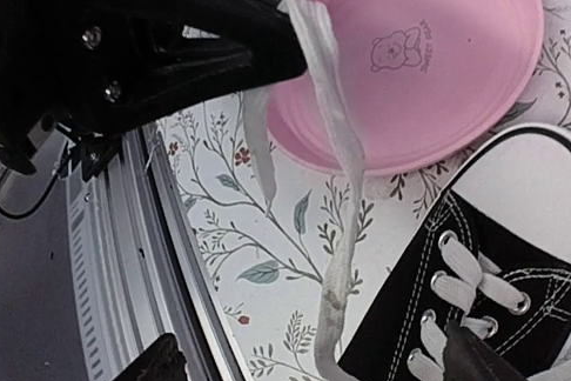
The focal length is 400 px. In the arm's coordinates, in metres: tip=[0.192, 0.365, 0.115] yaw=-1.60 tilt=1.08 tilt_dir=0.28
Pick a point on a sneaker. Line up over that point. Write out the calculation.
Sneaker: pixel (504, 259)
Spot straight below the gripper: (403, 355)
Offset right in the image: about 0.046 m
Offset up in the image: about 0.031 m
Image right, in the arm's axes = (cos(yaw), sin(yaw)) = (cos(-1.60), sin(-1.60)) = (-0.029, -1.000)
Image up, in the arm's axes = (-sin(yaw), cos(yaw)) = (1.000, -0.029)
Move = offset right * image right + offset up * image up = 0.046 * (-0.029, -1.000) + 0.031 * (1.000, -0.029) = (0.030, -0.047) m
Target = tip + move = (0.192, 0.365) + (0.030, -0.047) = (0.222, 0.318) m
Distance to move = sqrt(0.030^2 + (-0.047)^2) = 0.056 m
Lined up already (within 0.02 m)? 0.056 >= 0.02, so no
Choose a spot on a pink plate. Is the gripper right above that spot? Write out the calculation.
Pink plate: pixel (437, 12)
Spot straight below the gripper: (403, 355)
Offset right in the image: about 0.046 m
Offset up in the image: about 0.205 m
Image right, in the arm's axes = (cos(yaw), sin(yaw)) = (cos(-1.60), sin(-1.60)) = (-0.029, -1.000)
Image up, in the arm's axes = (-sin(yaw), cos(yaw)) = (1.000, -0.029)
Move = offset right * image right + offset up * image up = 0.046 * (-0.029, -1.000) + 0.205 * (1.000, -0.029) = (0.204, -0.052) m
Target = tip + move = (0.192, 0.365) + (0.204, -0.052) = (0.396, 0.313) m
Distance to move = sqrt(0.204^2 + (-0.052)^2) = 0.211 m
Lined up (within 0.02 m)? 0.211 >= 0.02, so no
